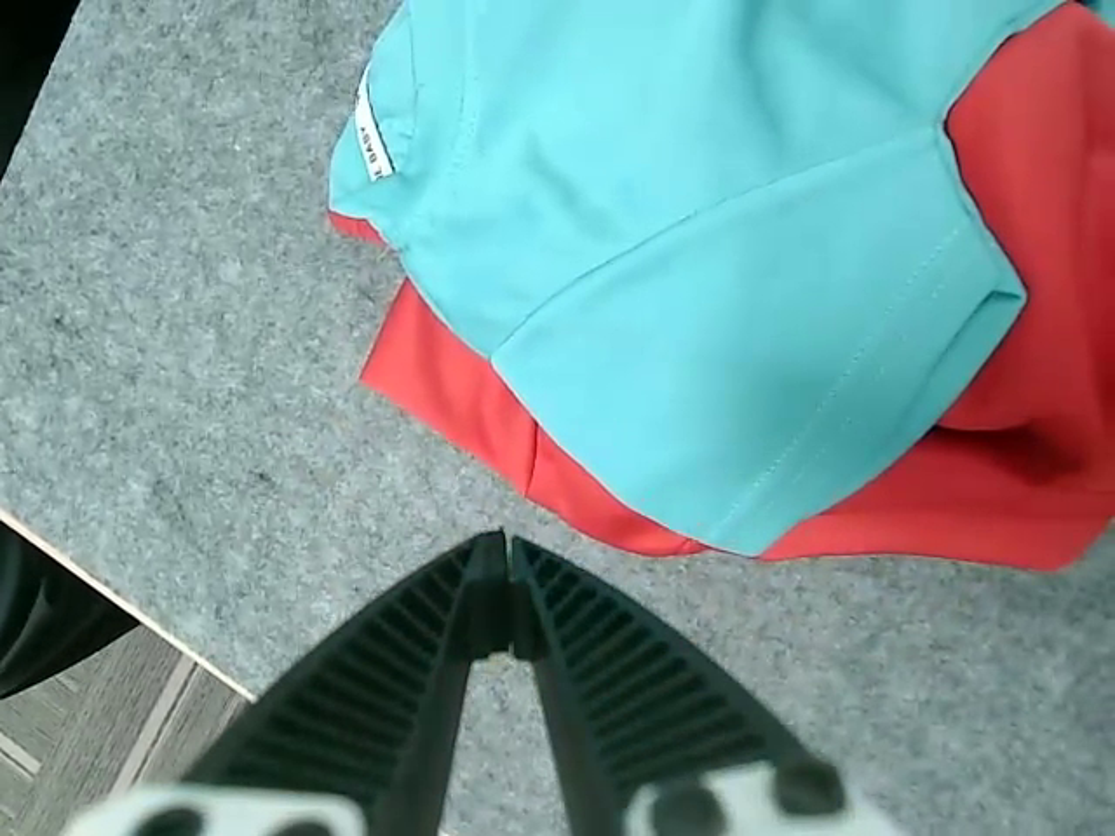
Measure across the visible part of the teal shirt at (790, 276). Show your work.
True size ≈ 16.1 cm
Opposite edges: (412, 276), (1016, 276)
Size in pixels = 1016 - 412 = 604 px
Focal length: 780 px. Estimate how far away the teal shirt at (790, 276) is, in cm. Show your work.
Distance from the camera = focal length × true size / size in pixels = 780 × 16.1 / 604 = 20.8 cm
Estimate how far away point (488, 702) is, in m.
0.29
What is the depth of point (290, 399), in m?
0.30
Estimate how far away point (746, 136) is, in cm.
19.4
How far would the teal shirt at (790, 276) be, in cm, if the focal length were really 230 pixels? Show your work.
Distance from the camera = focal length × true size / size in pixels = 230 × 16.1 / 604 = 6.1 cm
